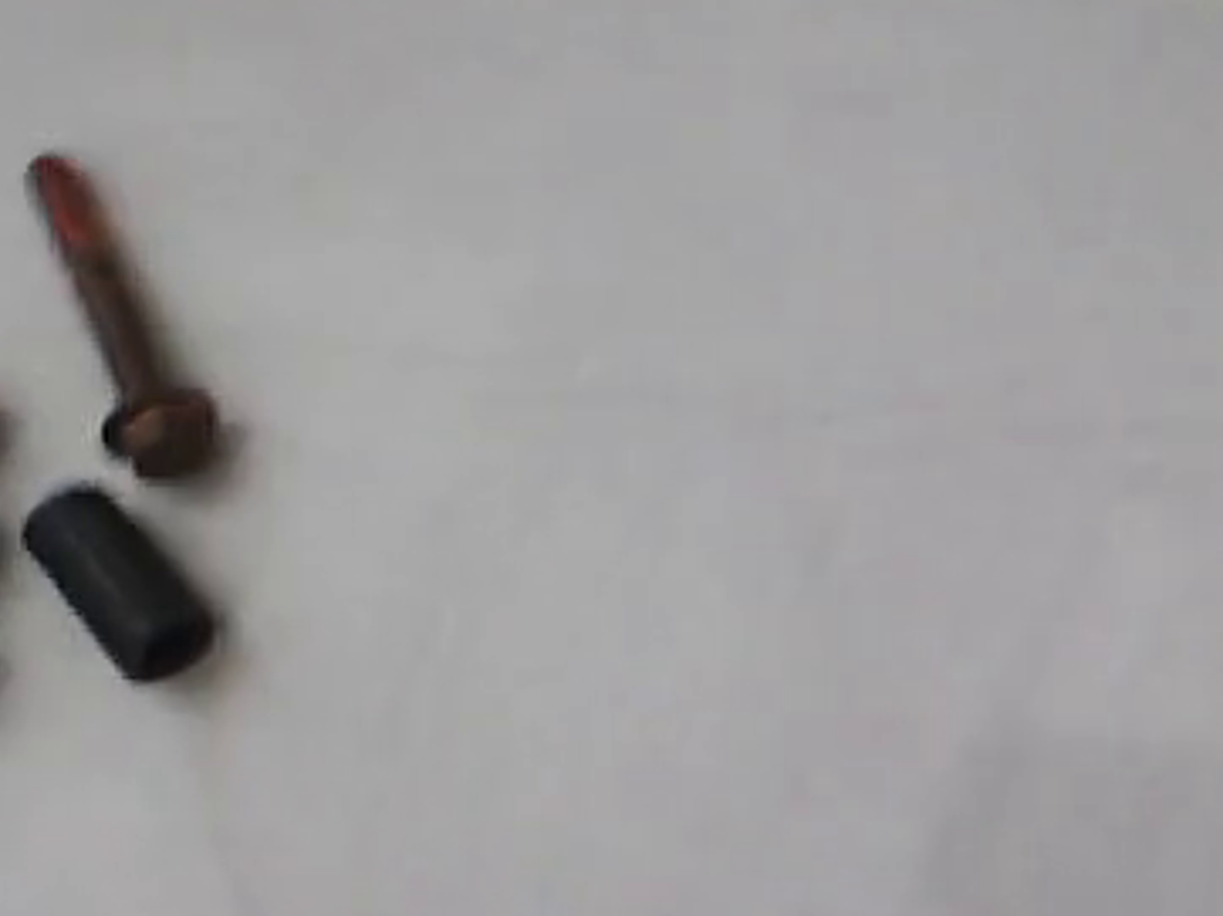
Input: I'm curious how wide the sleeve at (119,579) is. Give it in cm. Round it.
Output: Approx. 2 cm.
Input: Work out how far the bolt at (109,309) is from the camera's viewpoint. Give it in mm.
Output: Approx. 289 mm.
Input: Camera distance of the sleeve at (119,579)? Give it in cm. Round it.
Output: Approx. 27 cm.
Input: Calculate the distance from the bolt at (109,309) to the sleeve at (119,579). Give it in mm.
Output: Approx. 52 mm.
